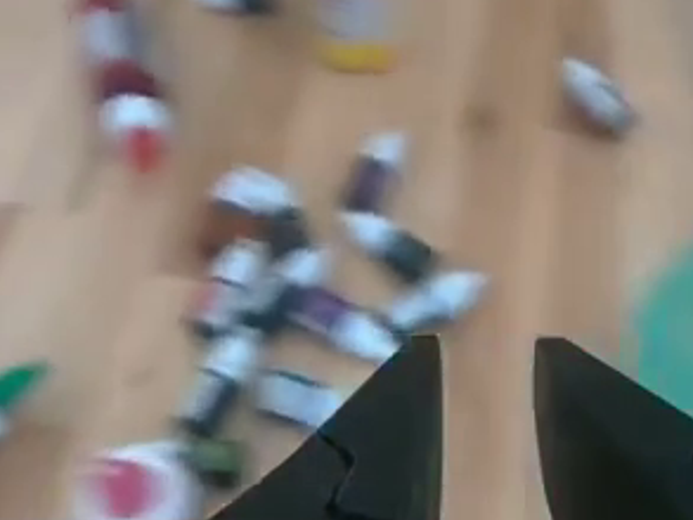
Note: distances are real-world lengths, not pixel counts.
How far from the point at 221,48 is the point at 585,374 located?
38.1 cm

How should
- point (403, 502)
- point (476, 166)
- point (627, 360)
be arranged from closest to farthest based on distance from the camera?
1. point (403, 502)
2. point (627, 360)
3. point (476, 166)

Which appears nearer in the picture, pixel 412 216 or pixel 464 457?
pixel 464 457

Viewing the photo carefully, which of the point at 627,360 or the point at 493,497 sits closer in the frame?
the point at 493,497

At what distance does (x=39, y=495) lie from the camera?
0.316 meters

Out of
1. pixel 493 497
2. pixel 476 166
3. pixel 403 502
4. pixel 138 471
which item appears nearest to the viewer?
pixel 403 502

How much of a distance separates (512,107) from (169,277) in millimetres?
197

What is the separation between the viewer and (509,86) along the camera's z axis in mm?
412

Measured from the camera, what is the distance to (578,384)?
0.087 meters

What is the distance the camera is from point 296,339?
1.124ft

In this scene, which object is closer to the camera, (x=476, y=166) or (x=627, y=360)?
(x=627, y=360)

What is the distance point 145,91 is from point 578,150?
0.719 ft

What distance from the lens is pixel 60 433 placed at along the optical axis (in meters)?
0.328

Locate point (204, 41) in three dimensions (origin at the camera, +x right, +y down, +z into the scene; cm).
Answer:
(-7.9, -12.3, 43.7)

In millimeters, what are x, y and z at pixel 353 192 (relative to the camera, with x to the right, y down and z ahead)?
(4, -32, 364)

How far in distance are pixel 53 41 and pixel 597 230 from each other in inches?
12.37

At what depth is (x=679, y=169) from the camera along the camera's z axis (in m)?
0.381

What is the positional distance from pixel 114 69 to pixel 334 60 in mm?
112

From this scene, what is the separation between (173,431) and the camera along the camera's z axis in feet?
1.068

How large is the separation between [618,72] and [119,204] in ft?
0.902

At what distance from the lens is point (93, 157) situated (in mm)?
399

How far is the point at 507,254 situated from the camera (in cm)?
36.0

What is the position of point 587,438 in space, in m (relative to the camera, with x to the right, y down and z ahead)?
(0.025, 0.019, 0.080)
